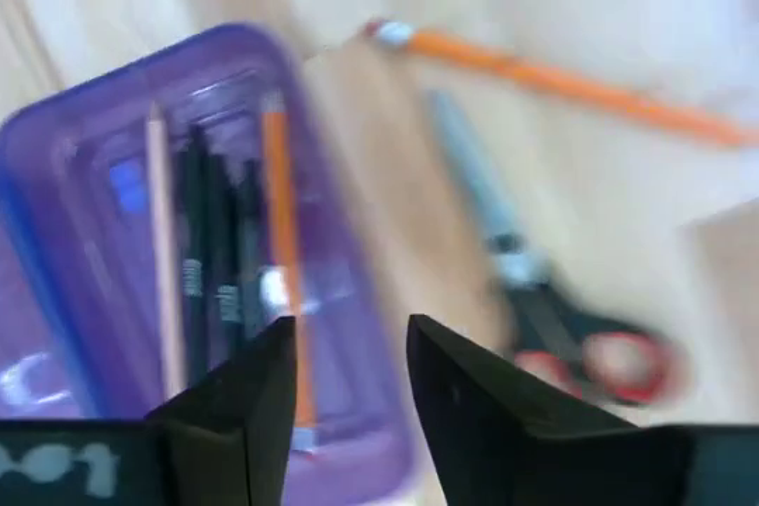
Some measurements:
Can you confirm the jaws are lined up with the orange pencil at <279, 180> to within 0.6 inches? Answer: No.
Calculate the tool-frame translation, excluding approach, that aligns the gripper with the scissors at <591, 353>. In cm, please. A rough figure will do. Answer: 12 centimeters right / 6 centimeters down.
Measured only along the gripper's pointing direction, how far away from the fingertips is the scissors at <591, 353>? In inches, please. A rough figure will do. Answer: About 4 inches.
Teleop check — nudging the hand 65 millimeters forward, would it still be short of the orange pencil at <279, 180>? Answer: Yes.
